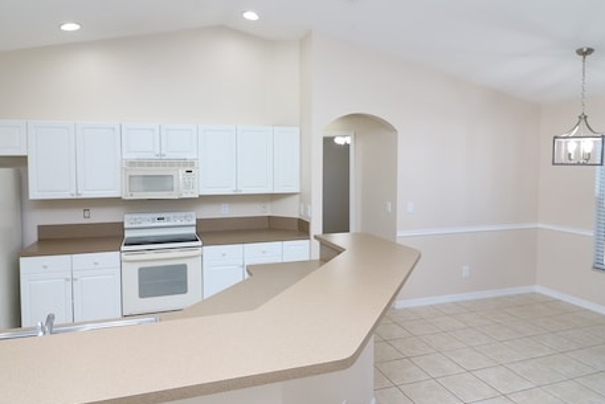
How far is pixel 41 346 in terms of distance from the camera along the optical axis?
1081 millimetres

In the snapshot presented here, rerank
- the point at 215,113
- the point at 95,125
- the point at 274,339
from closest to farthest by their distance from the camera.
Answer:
the point at 274,339 → the point at 95,125 → the point at 215,113

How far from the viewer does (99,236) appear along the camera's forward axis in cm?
405

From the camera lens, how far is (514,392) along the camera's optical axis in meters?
3.02

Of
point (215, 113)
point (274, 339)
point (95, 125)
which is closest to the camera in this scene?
point (274, 339)

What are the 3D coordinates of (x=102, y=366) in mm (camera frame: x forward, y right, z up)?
(991, -516, -421)

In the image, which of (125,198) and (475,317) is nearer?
(125,198)

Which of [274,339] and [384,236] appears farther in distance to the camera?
[384,236]

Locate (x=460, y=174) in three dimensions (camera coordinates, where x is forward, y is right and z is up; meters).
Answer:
(4.76, 1.85, 0.34)

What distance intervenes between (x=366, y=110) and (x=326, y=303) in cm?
316

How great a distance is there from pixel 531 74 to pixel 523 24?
1220 millimetres

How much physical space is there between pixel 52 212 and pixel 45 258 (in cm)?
71

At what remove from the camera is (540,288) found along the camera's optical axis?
17.4 feet

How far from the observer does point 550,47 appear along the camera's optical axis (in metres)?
3.47

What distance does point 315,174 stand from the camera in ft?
13.7

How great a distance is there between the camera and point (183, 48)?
4.24 m

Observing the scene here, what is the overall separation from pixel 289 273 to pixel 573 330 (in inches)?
130

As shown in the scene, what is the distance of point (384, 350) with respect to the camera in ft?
11.9

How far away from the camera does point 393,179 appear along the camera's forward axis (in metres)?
4.53

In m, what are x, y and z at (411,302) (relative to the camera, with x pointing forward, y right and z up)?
(4.68, 1.24, -1.15)

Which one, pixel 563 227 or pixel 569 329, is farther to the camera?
pixel 563 227

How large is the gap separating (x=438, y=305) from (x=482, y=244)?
0.94 meters

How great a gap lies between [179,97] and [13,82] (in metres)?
1.61
